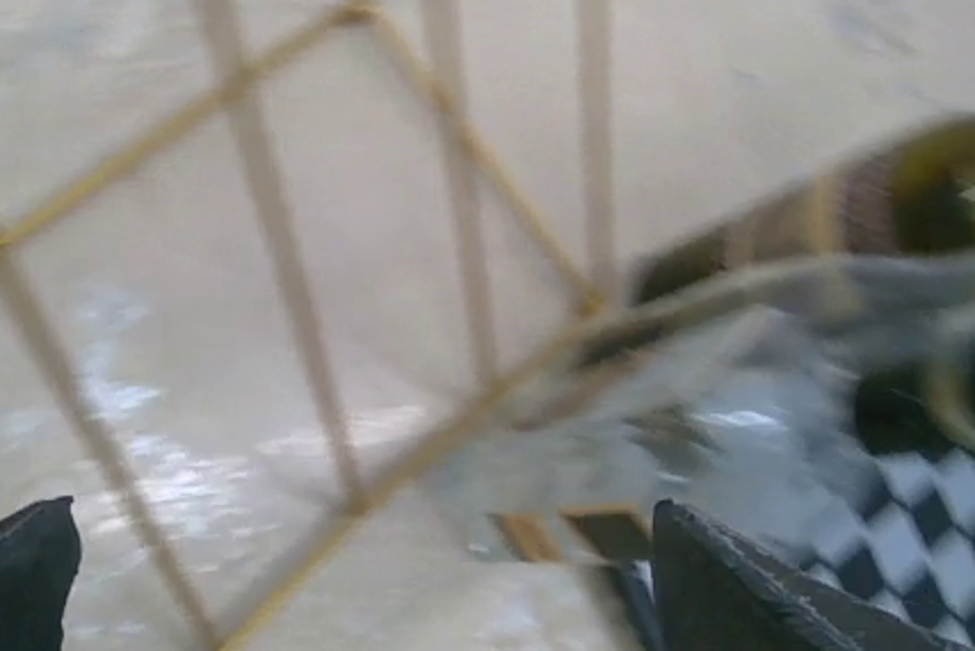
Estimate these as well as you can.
(1) Is the gripper to the left of the bottle at pixel [967, 188] in the image? Yes or no?
Solution: Yes
(2) How much reach is still needed along the approach axis to get level with the bottle at pixel [967, 188]? Roughly is fine.
Solution: 21 centimeters
